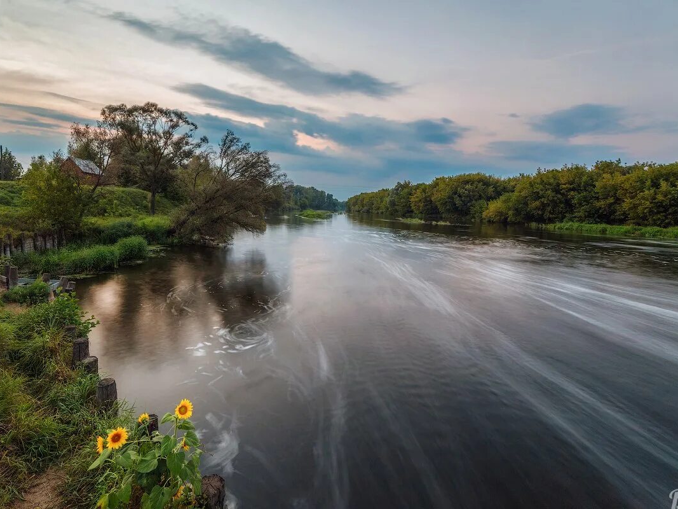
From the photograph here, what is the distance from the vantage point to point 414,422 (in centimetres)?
621

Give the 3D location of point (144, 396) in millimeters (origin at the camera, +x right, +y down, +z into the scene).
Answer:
(-4058, 2953, 6847)

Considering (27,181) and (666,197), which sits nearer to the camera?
(27,181)

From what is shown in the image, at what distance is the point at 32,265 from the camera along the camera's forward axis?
14.8 meters

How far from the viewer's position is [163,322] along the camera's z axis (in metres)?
10.9

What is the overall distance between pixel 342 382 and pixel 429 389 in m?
1.98

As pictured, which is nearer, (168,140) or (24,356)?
(24,356)

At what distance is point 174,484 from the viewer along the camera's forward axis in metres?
2.99

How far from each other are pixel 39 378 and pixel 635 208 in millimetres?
68984

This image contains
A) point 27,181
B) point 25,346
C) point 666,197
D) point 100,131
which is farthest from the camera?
point 666,197

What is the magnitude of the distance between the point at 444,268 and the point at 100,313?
1847cm

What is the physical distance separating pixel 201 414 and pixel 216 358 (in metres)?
2.35

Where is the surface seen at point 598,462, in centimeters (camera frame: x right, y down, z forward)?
(428, 342, 533)

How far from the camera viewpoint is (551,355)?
9054 millimetres

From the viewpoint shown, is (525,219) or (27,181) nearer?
(27,181)

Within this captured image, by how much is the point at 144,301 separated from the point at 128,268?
23.5ft

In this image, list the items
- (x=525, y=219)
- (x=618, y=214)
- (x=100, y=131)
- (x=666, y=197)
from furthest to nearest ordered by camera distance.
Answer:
(x=525, y=219) → (x=618, y=214) → (x=666, y=197) → (x=100, y=131)

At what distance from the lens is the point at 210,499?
3198mm

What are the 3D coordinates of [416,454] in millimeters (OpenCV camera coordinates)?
(1293, 3337, 5427)

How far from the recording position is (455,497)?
4.65 m

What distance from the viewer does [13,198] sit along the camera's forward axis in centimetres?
2353

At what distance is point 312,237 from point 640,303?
104 ft

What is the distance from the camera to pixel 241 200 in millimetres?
27543
